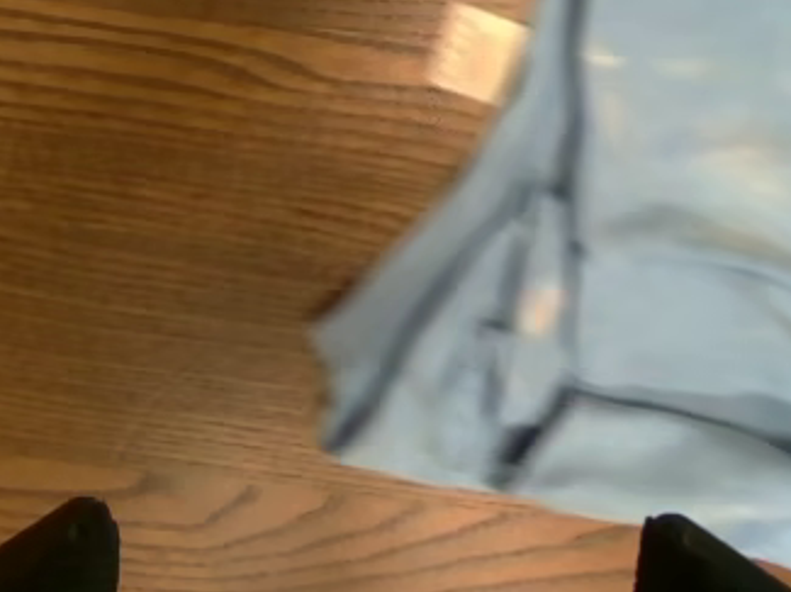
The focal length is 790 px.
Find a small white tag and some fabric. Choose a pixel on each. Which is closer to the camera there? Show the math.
Small white tag: pixel (480, 45), depth: about 24.6 cm
Fabric: pixel (760, 308), depth: about 27.3 cm
Depths: 24.6 < 27.3
Closer to the camera: small white tag
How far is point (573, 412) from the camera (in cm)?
28.4
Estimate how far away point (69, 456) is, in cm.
28.9
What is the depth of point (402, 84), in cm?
25.0
